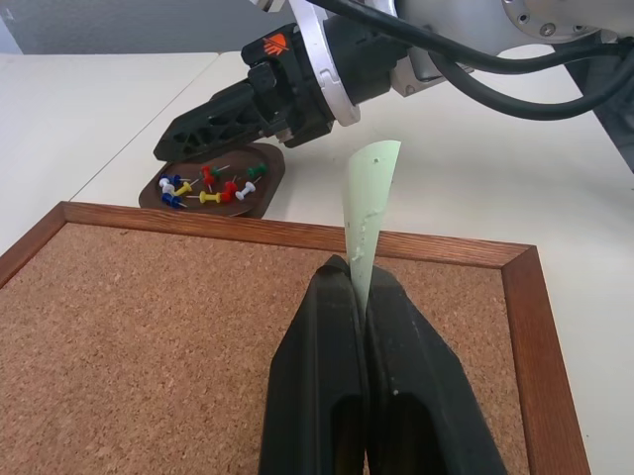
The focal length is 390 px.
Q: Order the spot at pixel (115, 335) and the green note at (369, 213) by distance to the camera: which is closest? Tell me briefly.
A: The green note at (369, 213), by the look of it.
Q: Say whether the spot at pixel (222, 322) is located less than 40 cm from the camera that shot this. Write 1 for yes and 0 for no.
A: 1
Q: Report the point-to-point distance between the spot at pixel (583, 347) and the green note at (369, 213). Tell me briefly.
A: Estimated: 14.5 cm.
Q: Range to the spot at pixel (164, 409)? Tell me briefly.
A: Looks like 15.5 cm.
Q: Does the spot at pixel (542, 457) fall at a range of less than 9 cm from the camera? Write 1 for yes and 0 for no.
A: 0
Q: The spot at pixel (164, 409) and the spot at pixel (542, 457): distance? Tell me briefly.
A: 13.9 cm
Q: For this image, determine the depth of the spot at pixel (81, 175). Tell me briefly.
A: Roughly 31.5 cm.
